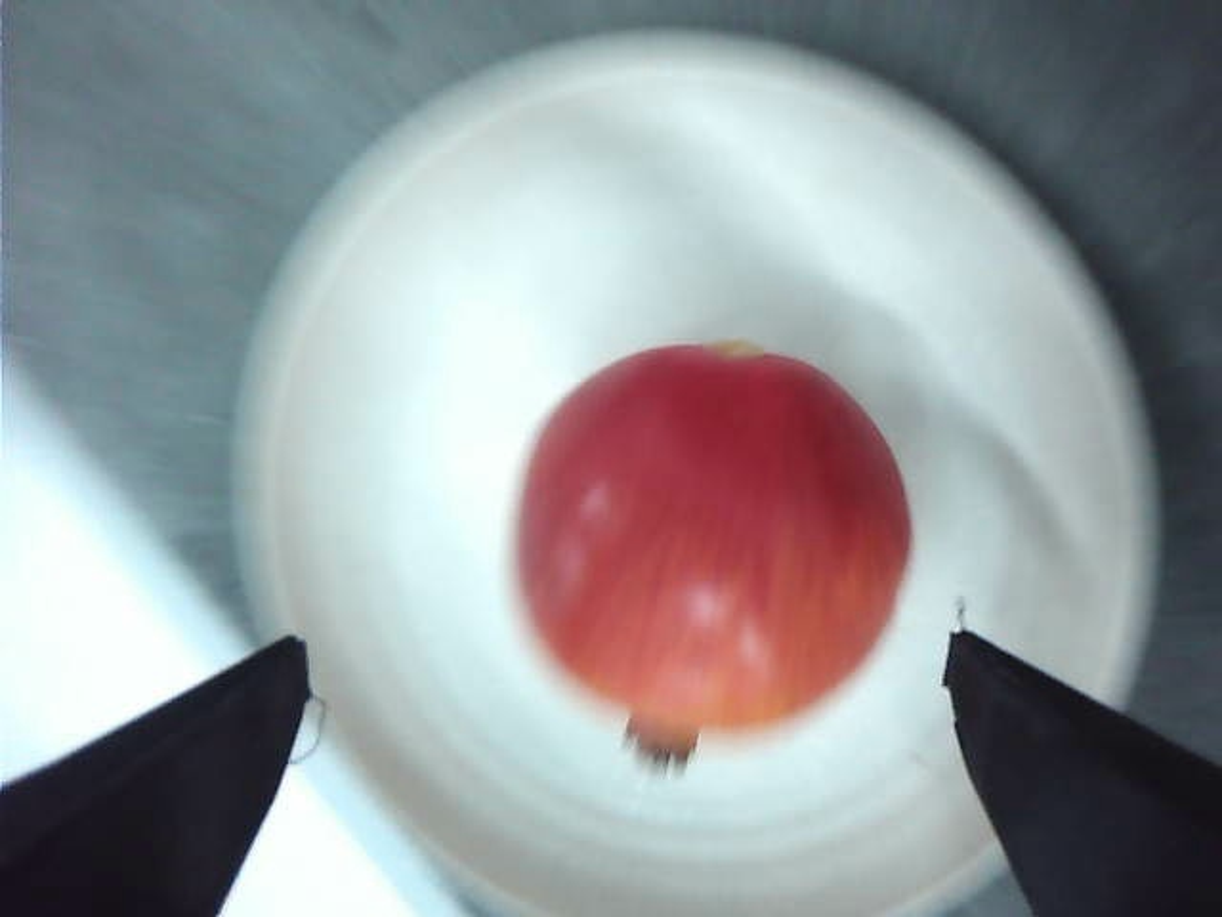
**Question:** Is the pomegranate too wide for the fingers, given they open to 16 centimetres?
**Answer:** no

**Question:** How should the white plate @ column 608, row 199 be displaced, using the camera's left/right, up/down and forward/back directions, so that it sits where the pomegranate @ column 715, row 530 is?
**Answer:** right 1.8 centimetres, then down 6.9 centimetres, then back 5.6 centimetres

